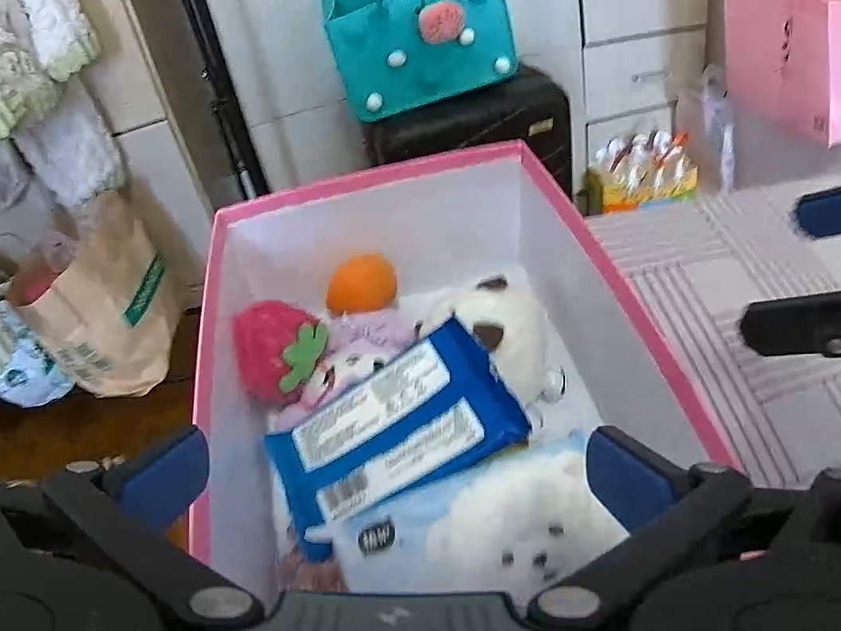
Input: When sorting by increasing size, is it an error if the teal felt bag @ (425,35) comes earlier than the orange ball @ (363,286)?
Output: Yes.
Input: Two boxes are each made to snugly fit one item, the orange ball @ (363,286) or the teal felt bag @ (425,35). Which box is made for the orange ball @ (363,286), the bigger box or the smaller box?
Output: The smaller box.
